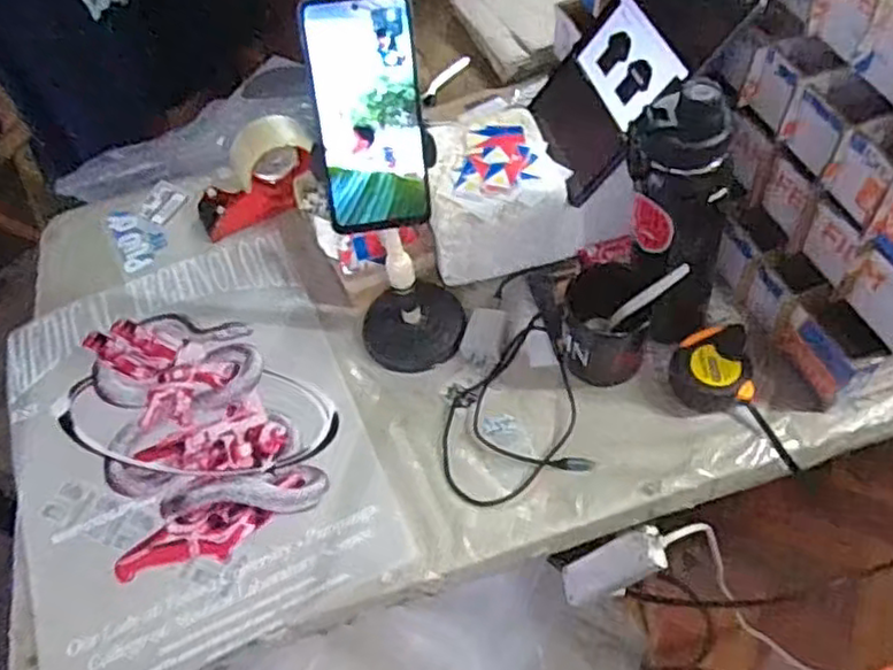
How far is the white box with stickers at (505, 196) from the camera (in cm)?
84.6
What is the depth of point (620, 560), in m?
0.749
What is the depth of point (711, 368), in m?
0.689
